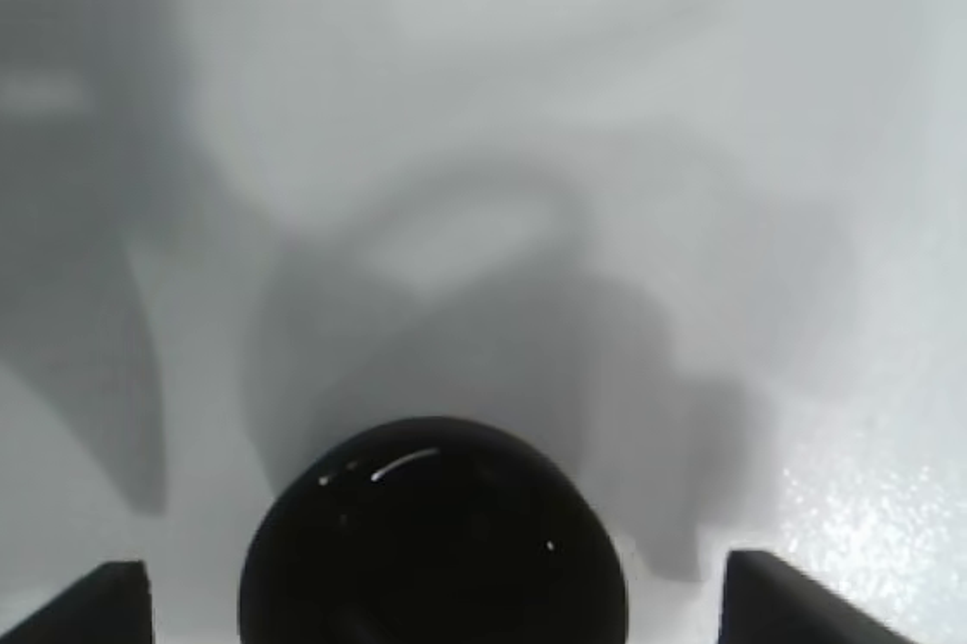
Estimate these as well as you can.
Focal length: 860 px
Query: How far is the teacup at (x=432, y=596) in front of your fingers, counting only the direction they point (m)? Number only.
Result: 0.031
